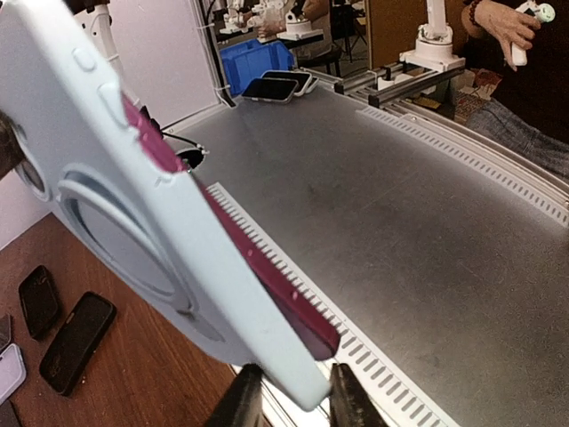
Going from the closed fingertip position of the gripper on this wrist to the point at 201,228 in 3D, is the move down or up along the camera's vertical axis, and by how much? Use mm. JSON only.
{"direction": "up", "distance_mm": 52}

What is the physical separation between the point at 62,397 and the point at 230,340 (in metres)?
0.379

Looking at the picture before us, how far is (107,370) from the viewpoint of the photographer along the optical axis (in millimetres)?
287

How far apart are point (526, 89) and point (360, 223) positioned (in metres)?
0.604

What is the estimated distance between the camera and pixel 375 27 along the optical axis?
7.733 feet

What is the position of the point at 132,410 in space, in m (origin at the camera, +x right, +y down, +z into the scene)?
(-0.176, 0.206, 0.252)

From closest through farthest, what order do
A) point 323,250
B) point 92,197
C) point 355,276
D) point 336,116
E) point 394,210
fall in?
point 92,197
point 355,276
point 323,250
point 394,210
point 336,116

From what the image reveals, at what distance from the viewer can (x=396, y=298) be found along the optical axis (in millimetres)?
307

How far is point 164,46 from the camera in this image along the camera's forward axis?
575mm

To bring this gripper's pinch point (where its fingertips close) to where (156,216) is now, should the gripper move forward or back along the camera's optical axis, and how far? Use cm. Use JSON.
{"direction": "back", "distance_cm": 3.5}

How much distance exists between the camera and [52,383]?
0.269m

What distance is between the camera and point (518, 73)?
0.531 metres

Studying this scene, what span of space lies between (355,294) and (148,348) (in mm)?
248

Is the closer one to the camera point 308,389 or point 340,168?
point 308,389

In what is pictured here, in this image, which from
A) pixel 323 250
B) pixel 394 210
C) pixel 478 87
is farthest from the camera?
pixel 478 87

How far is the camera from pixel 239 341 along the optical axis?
0.077m

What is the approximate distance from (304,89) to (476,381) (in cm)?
67.2

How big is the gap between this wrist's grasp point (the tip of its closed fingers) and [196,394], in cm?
23.3

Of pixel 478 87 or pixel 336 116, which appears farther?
pixel 478 87

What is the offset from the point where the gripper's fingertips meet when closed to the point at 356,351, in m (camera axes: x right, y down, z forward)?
(0.062, 0.075, 0.181)

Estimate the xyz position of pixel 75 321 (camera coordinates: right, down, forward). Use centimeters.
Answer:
(-31.0, 14.0, 33.3)

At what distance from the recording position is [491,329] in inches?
10.11

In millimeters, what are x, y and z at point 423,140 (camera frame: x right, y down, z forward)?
(239, -152, 499)

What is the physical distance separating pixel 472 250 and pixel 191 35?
0.725 m

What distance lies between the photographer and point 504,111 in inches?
24.19

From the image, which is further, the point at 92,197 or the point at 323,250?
the point at 323,250

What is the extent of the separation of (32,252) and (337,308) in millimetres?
616
